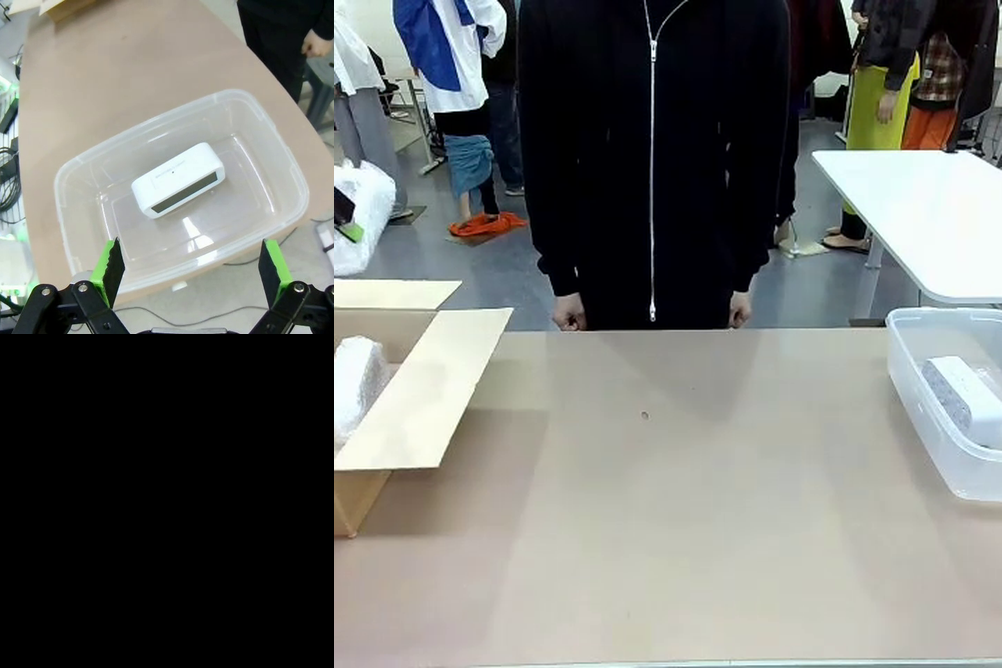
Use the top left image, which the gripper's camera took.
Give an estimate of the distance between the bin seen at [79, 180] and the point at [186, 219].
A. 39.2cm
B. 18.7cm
B.
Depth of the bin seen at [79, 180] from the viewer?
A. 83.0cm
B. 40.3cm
B.
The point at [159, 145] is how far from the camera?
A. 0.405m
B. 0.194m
A.
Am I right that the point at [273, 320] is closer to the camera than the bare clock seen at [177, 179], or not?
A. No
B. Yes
B.
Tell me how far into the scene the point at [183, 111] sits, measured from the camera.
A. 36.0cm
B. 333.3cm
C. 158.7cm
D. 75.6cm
A.
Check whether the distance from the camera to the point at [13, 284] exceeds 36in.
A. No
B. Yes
A.
